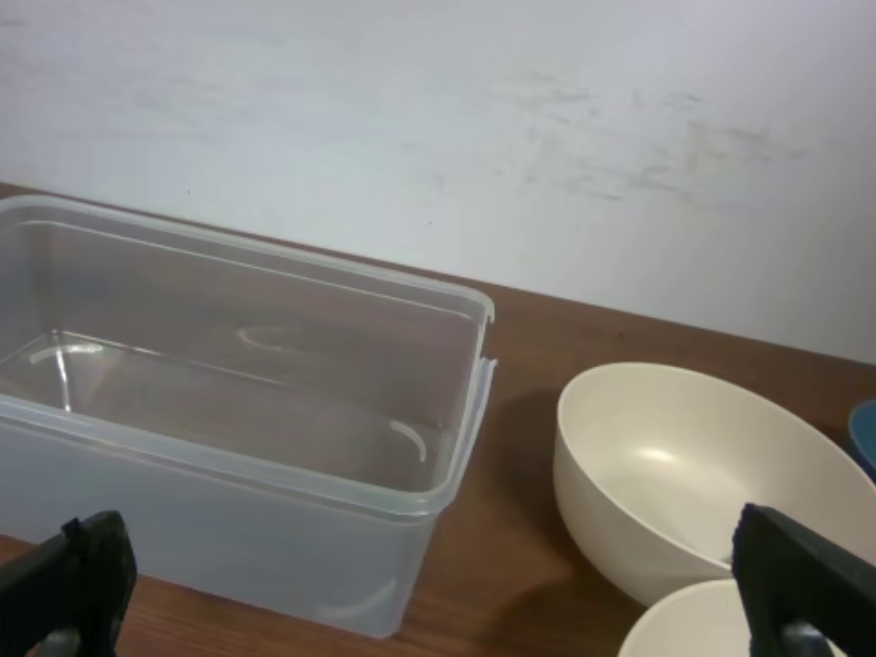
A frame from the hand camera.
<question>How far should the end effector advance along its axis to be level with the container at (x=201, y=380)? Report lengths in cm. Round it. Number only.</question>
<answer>28</answer>
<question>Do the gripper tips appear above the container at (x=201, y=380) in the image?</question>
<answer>no</answer>
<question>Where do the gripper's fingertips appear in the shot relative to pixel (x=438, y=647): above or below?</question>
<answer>above</answer>
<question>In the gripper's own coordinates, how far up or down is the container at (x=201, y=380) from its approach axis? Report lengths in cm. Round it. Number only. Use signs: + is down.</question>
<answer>13</answer>
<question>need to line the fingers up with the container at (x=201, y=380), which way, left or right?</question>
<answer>left</answer>
